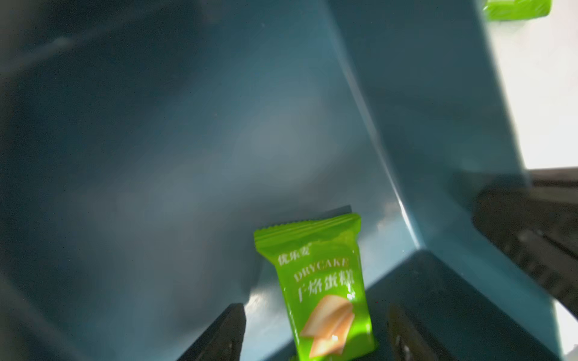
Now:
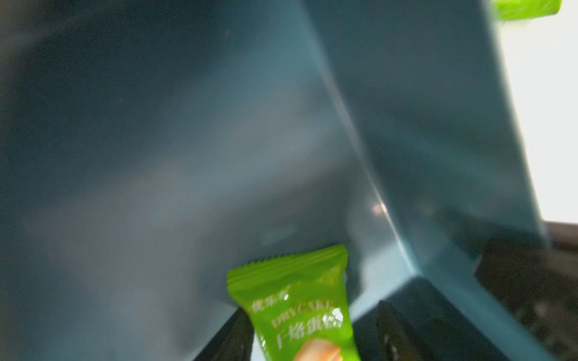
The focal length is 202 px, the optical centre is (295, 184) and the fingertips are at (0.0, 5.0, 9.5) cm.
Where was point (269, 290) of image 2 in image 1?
[292, 246]
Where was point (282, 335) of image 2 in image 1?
[302, 289]
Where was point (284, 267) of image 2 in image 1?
[304, 229]
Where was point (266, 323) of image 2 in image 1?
[289, 276]
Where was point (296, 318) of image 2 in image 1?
[315, 274]
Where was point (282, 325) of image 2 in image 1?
[303, 280]
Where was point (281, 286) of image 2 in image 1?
[303, 243]
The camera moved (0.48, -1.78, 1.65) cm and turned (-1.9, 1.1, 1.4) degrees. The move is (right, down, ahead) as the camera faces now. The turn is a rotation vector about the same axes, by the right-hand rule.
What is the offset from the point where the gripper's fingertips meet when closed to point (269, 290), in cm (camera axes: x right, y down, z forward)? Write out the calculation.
In image 1: (292, 246)
Lens distortion: small
Corrected for the turn = (292, 246) rotated by (1.9, -1.1, -1.4) degrees = (290, 239)
Parallax in y = 239 - 290 = -51 px
Pixels from centre = 239 - 184 = 55 px
Depth = (focal length * move down - pixels from centre * move ahead) / parallax = (202 * (-1.78) - 55 * 1.65) / (-51) = (-359.56 - 90.75) / (-51) = -450.31 / (-51) = 8.8 cm
Right of the camera: about -1.2 cm
Down from the camera: about 4.3 cm
Offset = (right, down, depth) - fingertips = (-1.2, 4.3, 8.8) - (0.0, 5.0, 9.5) = (-1.2, -0.7, -0.7) cm
Between the fingers? yes
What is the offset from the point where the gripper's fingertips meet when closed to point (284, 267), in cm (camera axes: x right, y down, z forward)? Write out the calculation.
In image 1: (304, 229)
Lens distortion: small
Corrected for the turn = (304, 229) rotated by (1.9, -1.1, -1.4) degrees = (301, 222)
Parallax in y = 222 - 267 = -45 px
Pixels from centre = 222 - 184 = 38 px
Depth = (focal length * move down - pixels from centre * move ahead) / parallax = (202 * (-1.78) - 38 * 1.65) / (-45) = (-359.56 - 62.7) / (-45) = -422.26 / (-45) = 9.4 cm
Right of the camera: about -0.5 cm
Down from the camera: about 3.6 cm
Offset = (right, down, depth) - fingertips = (-0.5, 3.6, 9.4) - (0.0, 5.0, 9.5) = (-0.5, -1.4, -0.1) cm
Between the fingers? maybe
